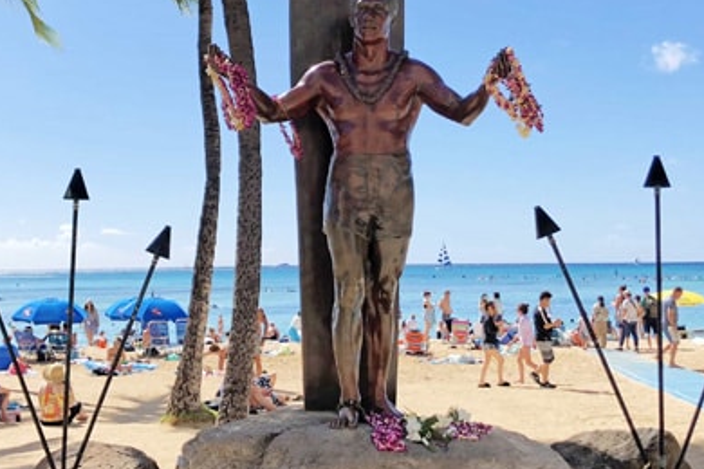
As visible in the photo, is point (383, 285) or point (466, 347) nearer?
point (383, 285)

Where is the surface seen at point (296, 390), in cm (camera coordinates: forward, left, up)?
(1629, 103, -289)

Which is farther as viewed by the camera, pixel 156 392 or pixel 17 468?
pixel 156 392

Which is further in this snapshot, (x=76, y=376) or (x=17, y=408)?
(x=76, y=376)

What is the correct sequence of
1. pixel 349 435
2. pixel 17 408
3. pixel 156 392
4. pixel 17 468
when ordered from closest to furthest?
pixel 349 435 → pixel 17 468 → pixel 17 408 → pixel 156 392

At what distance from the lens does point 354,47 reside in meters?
5.10

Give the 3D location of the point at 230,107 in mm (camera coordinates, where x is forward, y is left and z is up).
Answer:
(4951, 705, 739)

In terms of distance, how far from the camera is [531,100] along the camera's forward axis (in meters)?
4.92

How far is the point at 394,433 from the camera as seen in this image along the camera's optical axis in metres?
4.87

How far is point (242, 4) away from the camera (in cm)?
1063

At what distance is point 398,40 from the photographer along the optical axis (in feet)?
18.8

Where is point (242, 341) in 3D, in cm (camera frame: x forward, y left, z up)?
(1081, 136, -132)

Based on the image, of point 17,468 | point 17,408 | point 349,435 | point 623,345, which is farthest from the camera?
point 623,345

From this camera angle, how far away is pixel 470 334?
27.5m

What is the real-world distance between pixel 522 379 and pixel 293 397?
15.0ft

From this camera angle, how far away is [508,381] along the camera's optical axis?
16.6 m

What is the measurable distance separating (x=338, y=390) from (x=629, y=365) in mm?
14876

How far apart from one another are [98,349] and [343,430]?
20.5 metres

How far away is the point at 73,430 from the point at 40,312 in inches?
573

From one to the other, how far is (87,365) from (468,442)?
56.0 ft

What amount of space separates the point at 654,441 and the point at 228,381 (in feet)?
17.7

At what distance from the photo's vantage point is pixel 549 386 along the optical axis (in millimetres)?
15751

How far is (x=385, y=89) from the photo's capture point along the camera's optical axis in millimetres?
4965
